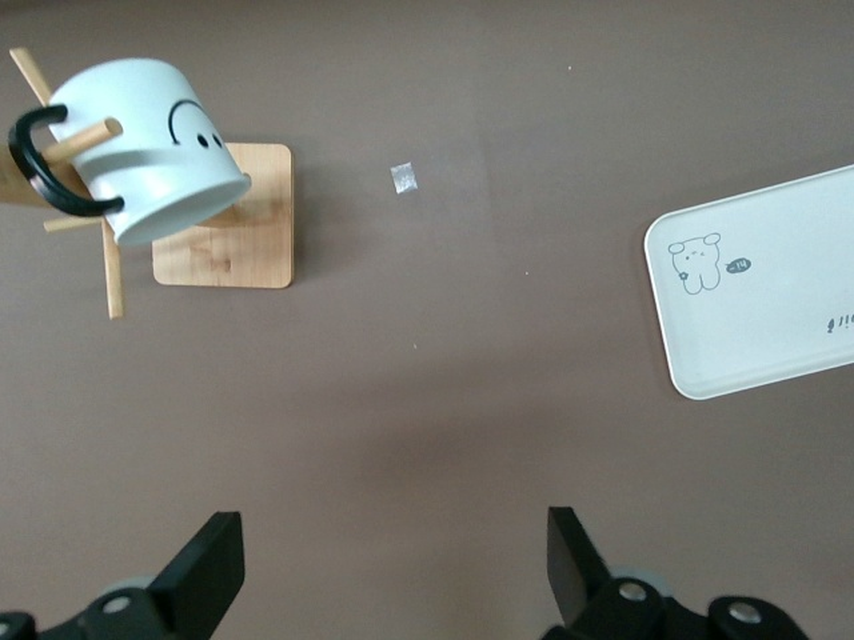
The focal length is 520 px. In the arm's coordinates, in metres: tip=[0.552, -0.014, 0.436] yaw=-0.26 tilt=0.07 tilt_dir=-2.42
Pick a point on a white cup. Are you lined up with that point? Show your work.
White cup: at (164, 176)
Where the gripper would land: (438, 322)
Gap right in the image ≈ -0.160 m
Gap up in the image ≈ 0.133 m
Image right, in the arm's axes = (cos(yaw), sin(yaw)) = (cos(-0.26), sin(-0.26)) = (0.966, -0.257)
Image up, in the arm's axes = (-sin(yaw), cos(yaw)) = (0.257, 0.966)
Move = gap right * image right + gap up * image up = -0.160 * (0.966, -0.257) + 0.133 * (0.257, 0.966) = (-0.120, 0.170) m
New position = tip + move = (0.552, -0.014) + (-0.120, 0.170) = (0.432, 0.156) m
Distance to move = sqrt((-0.120)^2 + 0.170^2) = 0.208 m
Lined up (within 0.02 m)? 0.208 >= 0.02, so no
